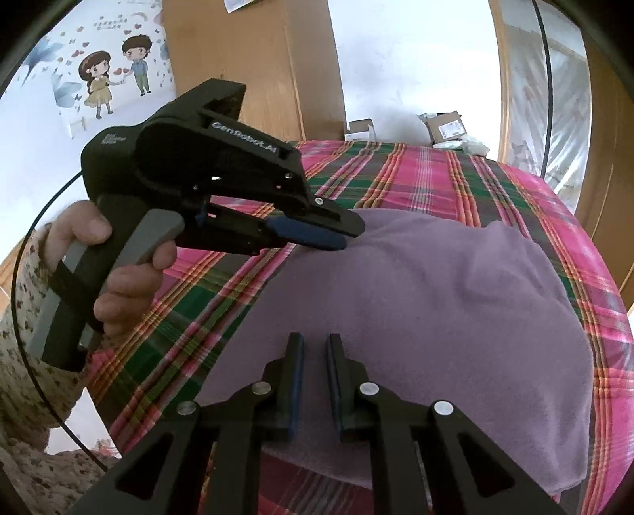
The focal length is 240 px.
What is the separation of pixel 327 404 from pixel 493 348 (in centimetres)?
8.9

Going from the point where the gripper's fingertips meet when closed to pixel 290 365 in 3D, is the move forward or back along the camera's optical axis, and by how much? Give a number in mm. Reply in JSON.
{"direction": "back", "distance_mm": 39}

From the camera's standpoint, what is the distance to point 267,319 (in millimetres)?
131

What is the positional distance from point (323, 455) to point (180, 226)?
135 mm

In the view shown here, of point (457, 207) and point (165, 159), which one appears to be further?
point (457, 207)

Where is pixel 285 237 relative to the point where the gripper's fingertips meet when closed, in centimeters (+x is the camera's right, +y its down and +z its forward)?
(-2.1, -6.4, 3.4)

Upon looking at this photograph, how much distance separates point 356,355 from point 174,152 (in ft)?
0.420

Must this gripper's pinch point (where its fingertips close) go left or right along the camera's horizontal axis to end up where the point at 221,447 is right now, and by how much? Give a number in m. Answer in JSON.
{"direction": "left", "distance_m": 0.026}

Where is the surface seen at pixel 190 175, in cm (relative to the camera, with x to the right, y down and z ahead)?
(-6.2, -5.1, 10.2)

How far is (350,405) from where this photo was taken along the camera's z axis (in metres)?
0.070

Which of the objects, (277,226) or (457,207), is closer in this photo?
(277,226)

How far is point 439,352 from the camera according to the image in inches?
4.03

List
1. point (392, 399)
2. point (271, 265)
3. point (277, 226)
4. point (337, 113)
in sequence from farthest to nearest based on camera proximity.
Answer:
1. point (337, 113)
2. point (271, 265)
3. point (277, 226)
4. point (392, 399)

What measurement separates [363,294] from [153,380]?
0.171 metres

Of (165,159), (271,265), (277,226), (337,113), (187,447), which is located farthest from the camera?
(337,113)

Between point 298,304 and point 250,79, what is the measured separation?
3.814 ft

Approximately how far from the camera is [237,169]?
106mm

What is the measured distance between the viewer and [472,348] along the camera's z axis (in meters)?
0.100

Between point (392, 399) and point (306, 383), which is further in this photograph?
point (306, 383)

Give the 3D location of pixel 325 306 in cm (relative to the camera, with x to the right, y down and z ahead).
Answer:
(0.6, 1.5, 13.1)

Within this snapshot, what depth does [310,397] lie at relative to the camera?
0.097 metres

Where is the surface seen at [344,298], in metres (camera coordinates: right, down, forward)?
(0.016, 0.011, 0.133)

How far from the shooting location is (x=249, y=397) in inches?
2.81

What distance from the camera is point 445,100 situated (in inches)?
36.59

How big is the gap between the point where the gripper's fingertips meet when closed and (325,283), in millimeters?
37

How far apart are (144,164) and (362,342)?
140 mm

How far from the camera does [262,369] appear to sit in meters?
0.108
